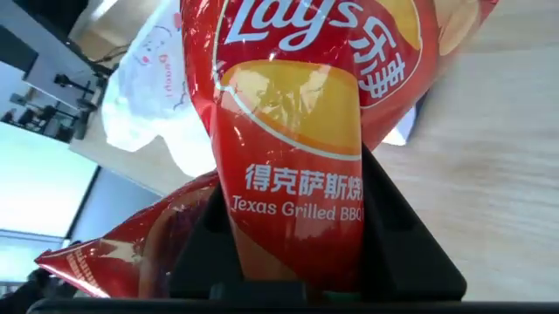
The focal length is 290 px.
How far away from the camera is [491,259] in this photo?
7.47 inches

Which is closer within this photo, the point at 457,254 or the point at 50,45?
the point at 457,254

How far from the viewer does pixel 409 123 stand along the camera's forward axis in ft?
0.794

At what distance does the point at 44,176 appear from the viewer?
2883 mm

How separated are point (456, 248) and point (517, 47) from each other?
16.9 centimetres

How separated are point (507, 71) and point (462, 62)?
0.037 metres

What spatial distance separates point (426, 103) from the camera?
10.25 inches

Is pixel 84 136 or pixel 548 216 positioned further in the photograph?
pixel 84 136

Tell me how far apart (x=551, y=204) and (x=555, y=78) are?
9.4 centimetres

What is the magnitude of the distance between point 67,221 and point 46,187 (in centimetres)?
43.0

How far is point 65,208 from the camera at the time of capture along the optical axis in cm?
302.5

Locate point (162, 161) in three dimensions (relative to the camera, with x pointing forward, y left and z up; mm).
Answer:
(562, 227, -11)

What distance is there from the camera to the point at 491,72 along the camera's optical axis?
23.4cm

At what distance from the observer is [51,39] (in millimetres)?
947

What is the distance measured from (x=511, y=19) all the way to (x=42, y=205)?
374.4 centimetres

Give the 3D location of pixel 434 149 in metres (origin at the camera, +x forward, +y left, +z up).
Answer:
(0.239, -0.132, 0.006)

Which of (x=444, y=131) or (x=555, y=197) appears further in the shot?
(x=444, y=131)

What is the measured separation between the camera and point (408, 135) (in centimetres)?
25.6

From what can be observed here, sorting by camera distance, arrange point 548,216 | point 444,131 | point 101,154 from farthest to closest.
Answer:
point 101,154
point 444,131
point 548,216

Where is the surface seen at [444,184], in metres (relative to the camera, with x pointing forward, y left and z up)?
(0.224, -0.132, -0.022)

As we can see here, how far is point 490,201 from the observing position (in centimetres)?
20.2

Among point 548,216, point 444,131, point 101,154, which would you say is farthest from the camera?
point 101,154

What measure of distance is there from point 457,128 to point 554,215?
8.6 cm
